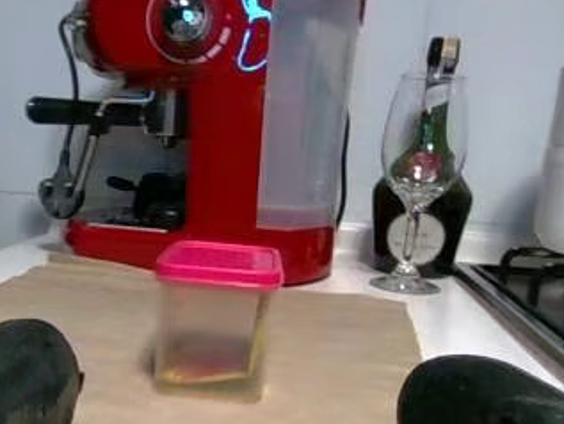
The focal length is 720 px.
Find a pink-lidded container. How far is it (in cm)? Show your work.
Position in the image: (216, 314)
Edge pixels: (157, 314), (265, 319)
Apparent span = √((265 - 157)² + (319 - 314)²) = 108 px
Physical span ≈ 5.4 cm
Distance = focal length · physical span / apparent span = 720 · 5.4 / 108 = 36.0 cm
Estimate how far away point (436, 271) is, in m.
0.752
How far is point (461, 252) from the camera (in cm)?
84.1
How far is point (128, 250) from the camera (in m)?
0.689
